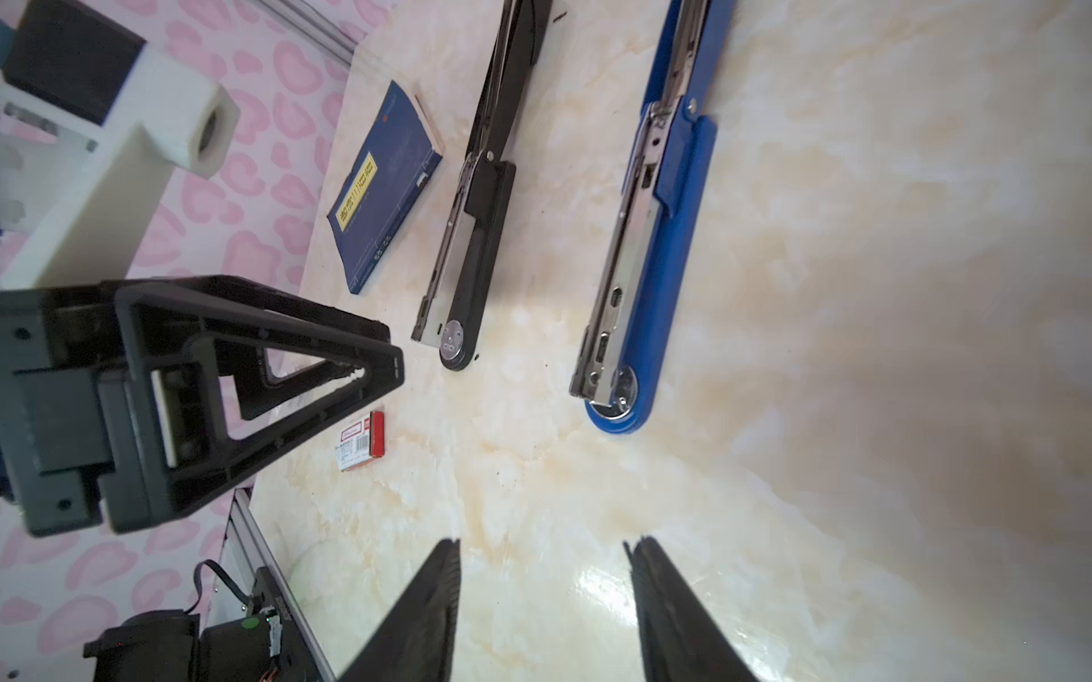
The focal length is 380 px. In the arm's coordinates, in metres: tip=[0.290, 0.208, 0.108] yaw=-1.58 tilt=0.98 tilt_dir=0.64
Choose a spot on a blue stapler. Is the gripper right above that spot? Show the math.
Blue stapler: pixel (623, 344)
Going straight down, the gripper lands at: (692, 512)
Offset right in the image ≈ -0.017 m
Offset up in the image ≈ 0.069 m
Image right, in the arm's axes = (cos(yaw), sin(yaw)) = (cos(-1.58), sin(-1.58)) = (-0.009, -1.000)
Image up, in the arm's axes = (-sin(yaw), cos(yaw)) = (1.000, -0.009)
Move = offset right × image right + offset up × image up = -0.017 × (-0.009, -1.000) + 0.069 × (1.000, -0.009) = (0.069, 0.016) m
Target = tip + move = (0.290, 0.208) + (0.069, 0.016) = (0.359, 0.224) m
Distance to move = √(0.069² + 0.016²) = 0.071 m
Lined up (within 0.02 m)? 0.071 ≥ 0.02, so no
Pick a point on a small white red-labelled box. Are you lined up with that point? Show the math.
Small white red-labelled box: pixel (358, 448)
Going straight down, the gripper lands at: (692, 512)
Offset right in the image ≈ -0.302 m
Offset up in the image ≈ 0.026 m
Image right, in the arm's axes = (cos(yaw), sin(yaw)) = (cos(-1.58), sin(-1.58)) = (-0.009, -1.000)
Image up, in the arm's axes = (-sin(yaw), cos(yaw)) = (1.000, -0.009)
Move = offset right × image right + offset up × image up = -0.302 × (-0.009, -1.000) + 0.026 × (1.000, -0.009) = (0.029, 0.302) m
Target = tip + move = (0.290, 0.208) + (0.029, 0.302) = (0.319, 0.510) m
Distance to move = √(0.029² + 0.302²) = 0.303 m
Lined up (within 0.02 m)? 0.303 ≥ 0.02, so no
